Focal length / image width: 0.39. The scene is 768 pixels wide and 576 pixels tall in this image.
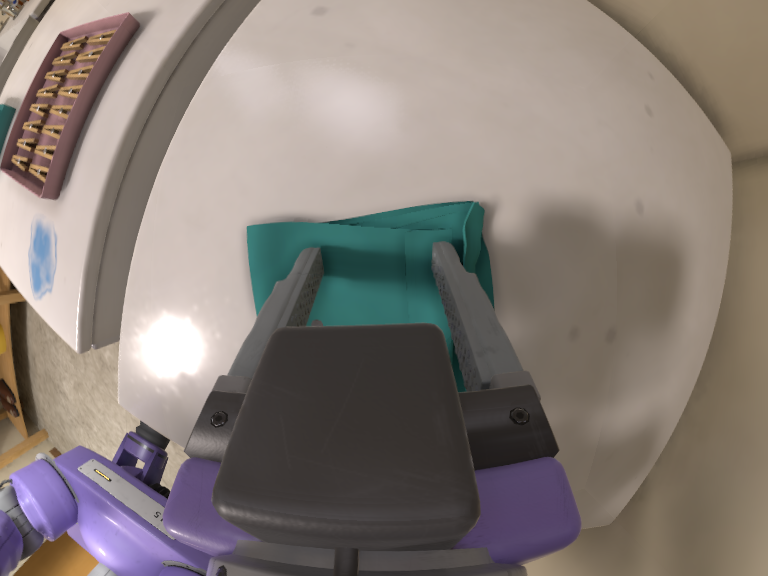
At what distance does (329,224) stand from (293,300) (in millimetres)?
64

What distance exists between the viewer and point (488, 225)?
0.18m

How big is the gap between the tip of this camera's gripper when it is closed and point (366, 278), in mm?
14

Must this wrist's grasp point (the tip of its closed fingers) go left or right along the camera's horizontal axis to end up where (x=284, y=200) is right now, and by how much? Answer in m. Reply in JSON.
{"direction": "left", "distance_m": 0.057}

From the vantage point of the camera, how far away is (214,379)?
17.9 cm

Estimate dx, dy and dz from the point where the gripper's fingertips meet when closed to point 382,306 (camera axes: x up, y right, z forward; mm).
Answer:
(-28, 3, 7)

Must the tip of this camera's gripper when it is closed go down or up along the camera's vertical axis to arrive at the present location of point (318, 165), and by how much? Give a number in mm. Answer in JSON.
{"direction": "up", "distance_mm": 58}

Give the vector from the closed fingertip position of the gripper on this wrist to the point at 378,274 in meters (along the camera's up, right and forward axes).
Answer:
(-0.009, 0.001, 0.005)

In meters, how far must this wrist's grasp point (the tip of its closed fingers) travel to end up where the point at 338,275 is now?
0.03

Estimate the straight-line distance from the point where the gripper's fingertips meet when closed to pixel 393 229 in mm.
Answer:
19

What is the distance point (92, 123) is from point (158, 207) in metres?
0.15

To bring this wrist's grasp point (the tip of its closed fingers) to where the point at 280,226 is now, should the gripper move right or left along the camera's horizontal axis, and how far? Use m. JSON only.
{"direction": "left", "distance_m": 0.055}

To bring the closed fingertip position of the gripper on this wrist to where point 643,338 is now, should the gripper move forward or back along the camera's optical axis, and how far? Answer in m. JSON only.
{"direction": "forward", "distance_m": 0.026}

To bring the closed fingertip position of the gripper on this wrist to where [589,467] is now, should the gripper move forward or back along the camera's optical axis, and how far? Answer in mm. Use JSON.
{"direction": "forward", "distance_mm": 37}

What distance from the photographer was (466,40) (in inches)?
6.39

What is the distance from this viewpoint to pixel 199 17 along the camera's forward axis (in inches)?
5.97

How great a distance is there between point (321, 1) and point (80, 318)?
1.132 feet

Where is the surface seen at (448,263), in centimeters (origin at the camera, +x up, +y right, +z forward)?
(1.2, 3.1, 13.9)

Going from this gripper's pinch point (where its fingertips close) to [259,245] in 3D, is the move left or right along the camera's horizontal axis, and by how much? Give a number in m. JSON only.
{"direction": "left", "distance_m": 0.067}

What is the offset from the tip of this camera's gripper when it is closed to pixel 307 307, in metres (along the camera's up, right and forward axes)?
(-0.026, -0.031, -0.034)
